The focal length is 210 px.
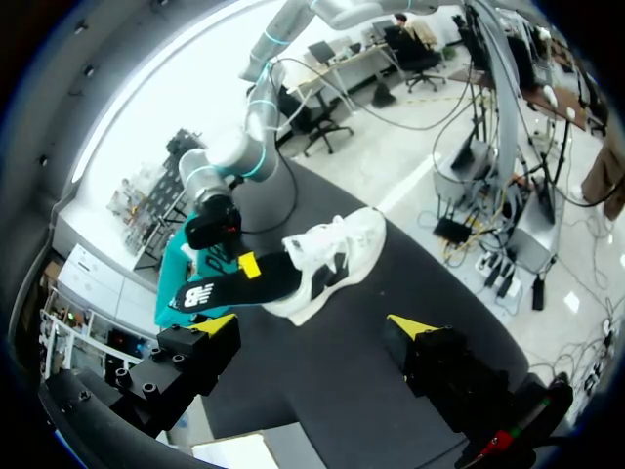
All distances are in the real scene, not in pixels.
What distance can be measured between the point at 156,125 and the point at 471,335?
3.587 m

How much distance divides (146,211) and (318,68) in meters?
3.509

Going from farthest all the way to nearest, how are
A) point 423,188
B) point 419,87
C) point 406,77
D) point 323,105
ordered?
point 406,77 > point 419,87 > point 323,105 > point 423,188

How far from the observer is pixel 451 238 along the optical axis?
905mm

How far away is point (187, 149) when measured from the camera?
7.059ft

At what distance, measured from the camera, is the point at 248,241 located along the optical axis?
0.672 meters

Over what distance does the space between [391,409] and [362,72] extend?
4.397 meters

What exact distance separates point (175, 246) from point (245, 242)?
386 millimetres

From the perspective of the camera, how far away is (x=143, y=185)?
2.150 metres

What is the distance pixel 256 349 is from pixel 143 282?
3496 mm

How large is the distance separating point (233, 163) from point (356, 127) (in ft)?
7.662

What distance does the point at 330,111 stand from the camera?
2.018m

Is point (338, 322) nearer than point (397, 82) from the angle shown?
Yes

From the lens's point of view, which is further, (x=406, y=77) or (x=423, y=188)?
(x=406, y=77)

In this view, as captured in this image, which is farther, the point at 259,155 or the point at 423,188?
the point at 423,188

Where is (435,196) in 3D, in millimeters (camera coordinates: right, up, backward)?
(767, 270, -1122)

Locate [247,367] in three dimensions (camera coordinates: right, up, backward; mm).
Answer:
(-156, -304, -404)

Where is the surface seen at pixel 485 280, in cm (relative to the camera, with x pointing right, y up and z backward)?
(80.0, -19.1, -69.5)

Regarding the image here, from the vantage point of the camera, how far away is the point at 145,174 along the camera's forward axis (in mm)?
2098

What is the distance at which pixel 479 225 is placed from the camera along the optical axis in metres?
0.828

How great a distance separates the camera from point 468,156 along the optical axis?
0.824m

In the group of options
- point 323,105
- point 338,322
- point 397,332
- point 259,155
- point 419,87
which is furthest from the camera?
point 419,87

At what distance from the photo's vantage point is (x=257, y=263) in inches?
13.98
